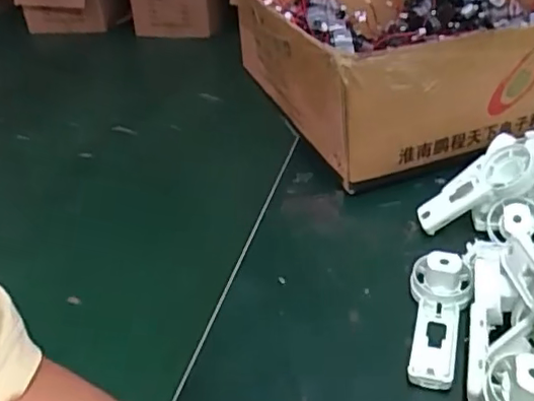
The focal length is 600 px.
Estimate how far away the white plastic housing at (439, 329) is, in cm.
36.2
